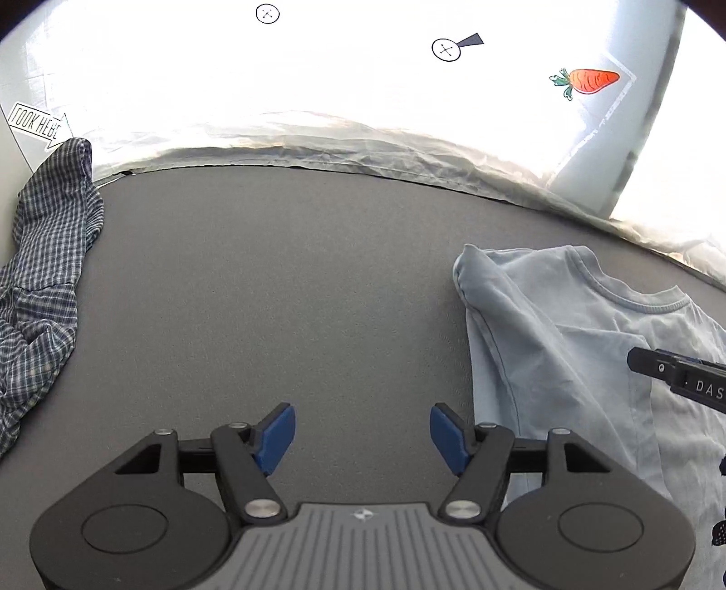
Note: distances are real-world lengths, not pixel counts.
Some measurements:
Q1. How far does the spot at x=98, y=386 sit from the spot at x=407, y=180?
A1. ~14.2 inches

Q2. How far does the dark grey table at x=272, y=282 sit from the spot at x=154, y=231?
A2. ~6.9 inches

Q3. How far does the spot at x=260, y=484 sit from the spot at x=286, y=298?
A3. ~7.6 inches

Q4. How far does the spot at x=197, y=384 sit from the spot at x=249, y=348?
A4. ~1.8 inches

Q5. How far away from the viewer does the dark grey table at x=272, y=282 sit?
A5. ~10.2 inches

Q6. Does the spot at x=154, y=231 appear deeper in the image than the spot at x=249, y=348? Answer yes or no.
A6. Yes

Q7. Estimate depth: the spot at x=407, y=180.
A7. ~13.6 inches

